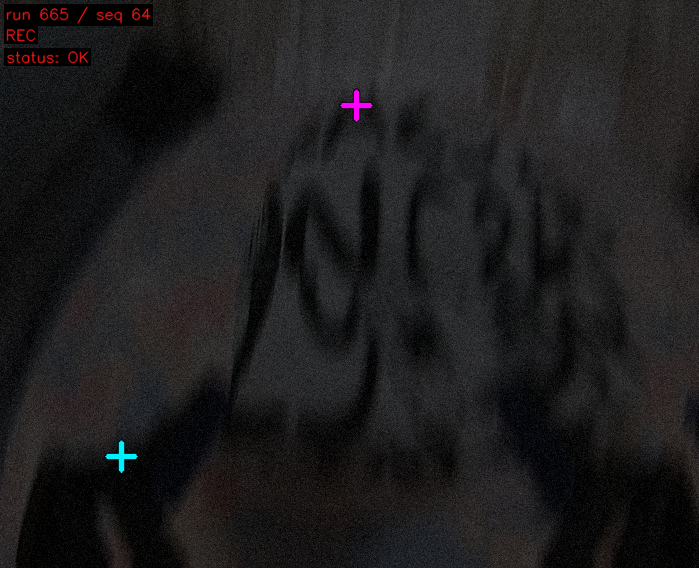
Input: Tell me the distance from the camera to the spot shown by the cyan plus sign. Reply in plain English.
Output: Roughly 6.6 cm from the viewpoint.
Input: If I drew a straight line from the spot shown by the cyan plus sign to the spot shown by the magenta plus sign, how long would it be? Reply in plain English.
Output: About 27.7 cm.
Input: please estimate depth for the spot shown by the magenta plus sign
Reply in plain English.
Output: 24.2 cm or so.
